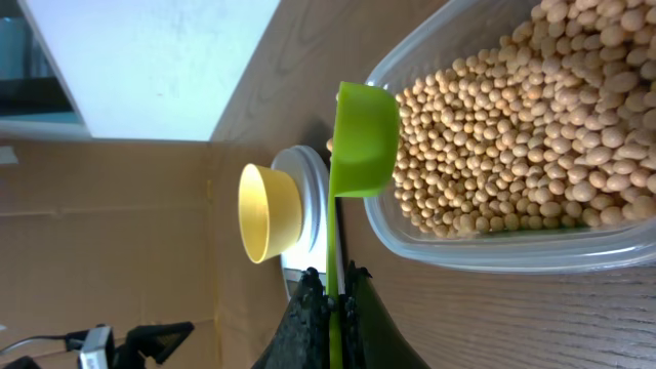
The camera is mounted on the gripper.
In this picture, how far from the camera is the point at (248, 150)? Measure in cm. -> 71.9 cm
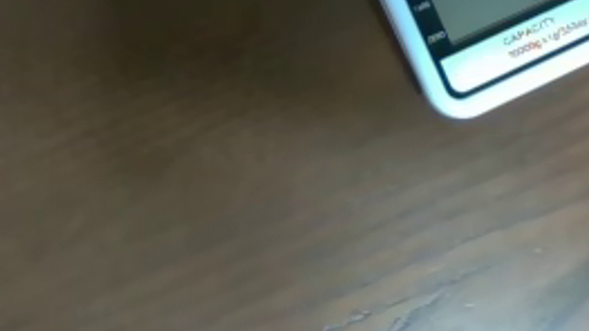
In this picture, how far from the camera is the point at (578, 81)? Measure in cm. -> 23.5 cm
